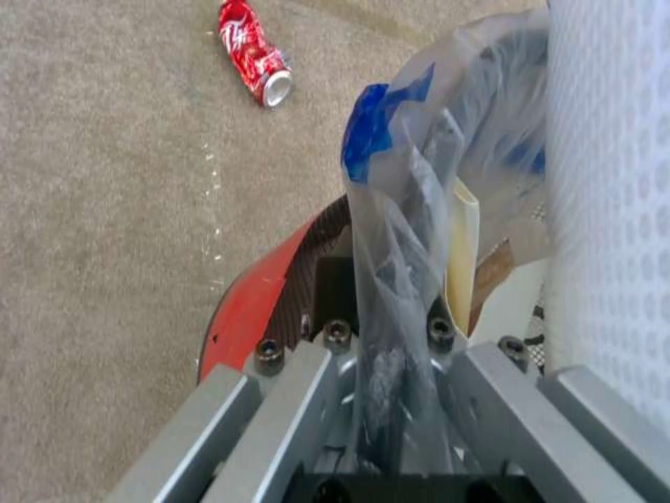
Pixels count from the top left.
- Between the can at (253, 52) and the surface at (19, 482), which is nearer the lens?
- The surface at (19, 482)
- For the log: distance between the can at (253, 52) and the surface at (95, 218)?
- 28.1 cm
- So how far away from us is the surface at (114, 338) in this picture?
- 37.7 cm
